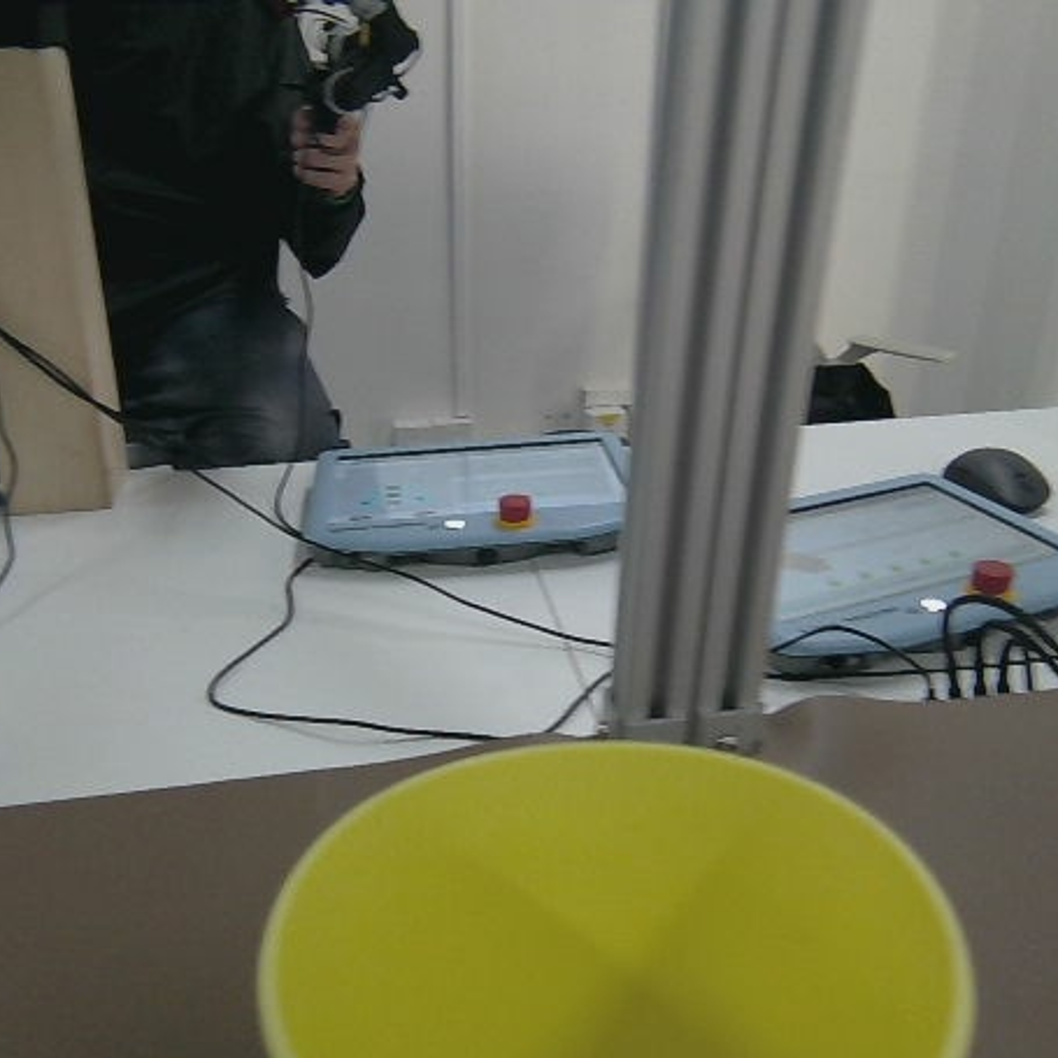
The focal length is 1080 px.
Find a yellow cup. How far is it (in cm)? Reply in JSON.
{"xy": [601, 928], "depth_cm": 15.8}
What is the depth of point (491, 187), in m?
2.13
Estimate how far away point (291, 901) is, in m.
0.13
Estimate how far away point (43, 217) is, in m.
0.80
